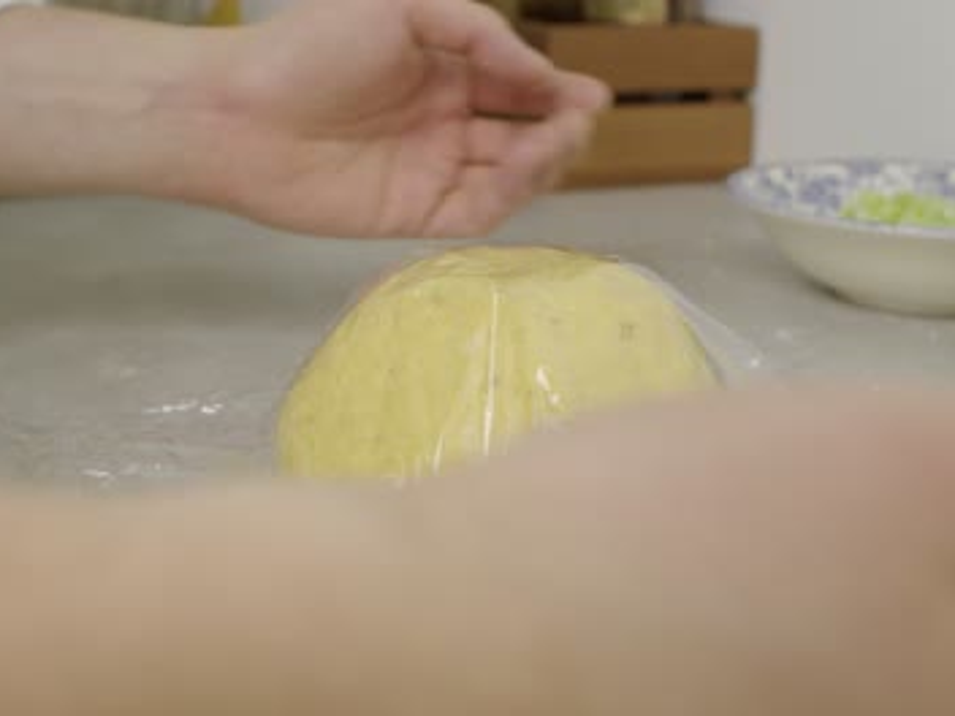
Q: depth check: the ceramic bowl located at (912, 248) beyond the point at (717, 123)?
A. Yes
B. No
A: B. No
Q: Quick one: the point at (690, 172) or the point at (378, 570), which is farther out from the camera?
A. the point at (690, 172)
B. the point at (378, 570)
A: A. the point at (690, 172)
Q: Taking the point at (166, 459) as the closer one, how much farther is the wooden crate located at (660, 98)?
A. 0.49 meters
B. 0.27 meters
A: A. 0.49 meters
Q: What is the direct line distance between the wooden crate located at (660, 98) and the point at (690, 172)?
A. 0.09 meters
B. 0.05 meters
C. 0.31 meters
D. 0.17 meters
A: B. 0.05 meters
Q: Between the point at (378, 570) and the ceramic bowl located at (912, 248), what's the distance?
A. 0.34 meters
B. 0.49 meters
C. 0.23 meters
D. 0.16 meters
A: B. 0.49 meters
